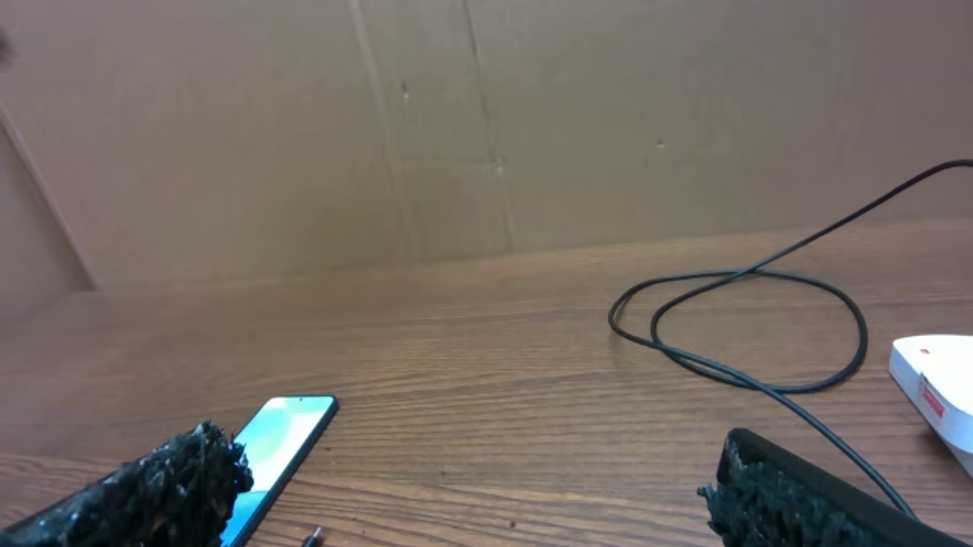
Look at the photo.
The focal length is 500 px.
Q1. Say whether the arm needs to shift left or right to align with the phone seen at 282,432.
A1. left

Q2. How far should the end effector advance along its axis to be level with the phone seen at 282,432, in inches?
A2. approximately 9.4 in

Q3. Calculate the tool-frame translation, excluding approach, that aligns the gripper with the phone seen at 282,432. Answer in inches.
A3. 6.5 in to the left; 8.5 in down

